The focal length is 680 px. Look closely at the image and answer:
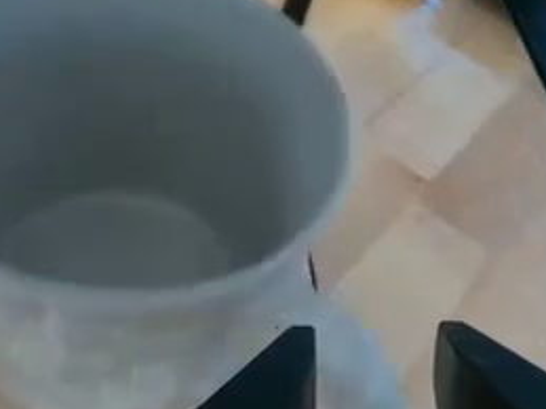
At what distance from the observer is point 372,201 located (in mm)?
327

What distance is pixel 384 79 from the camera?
38.7 centimetres

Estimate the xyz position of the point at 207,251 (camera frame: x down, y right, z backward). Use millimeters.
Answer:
(16, -21, -226)

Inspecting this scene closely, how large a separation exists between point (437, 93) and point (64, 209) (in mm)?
242

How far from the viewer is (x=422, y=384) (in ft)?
0.891

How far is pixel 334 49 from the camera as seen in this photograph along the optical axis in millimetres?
394

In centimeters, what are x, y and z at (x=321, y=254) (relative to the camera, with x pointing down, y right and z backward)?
(2.2, 2.2, -30.2)

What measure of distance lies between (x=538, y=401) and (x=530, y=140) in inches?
13.16

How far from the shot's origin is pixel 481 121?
15.13 inches

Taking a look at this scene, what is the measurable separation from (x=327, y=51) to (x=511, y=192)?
0.129 meters

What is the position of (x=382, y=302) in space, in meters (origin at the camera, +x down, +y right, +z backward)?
(0.043, 0.048, -0.292)

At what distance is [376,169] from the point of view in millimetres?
342

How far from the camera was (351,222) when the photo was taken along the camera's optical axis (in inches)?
12.48

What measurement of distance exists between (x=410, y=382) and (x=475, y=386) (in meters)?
0.198

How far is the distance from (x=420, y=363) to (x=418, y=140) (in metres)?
0.132

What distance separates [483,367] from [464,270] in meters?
0.237

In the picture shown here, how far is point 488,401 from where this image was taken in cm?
7.8

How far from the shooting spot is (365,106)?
371 mm
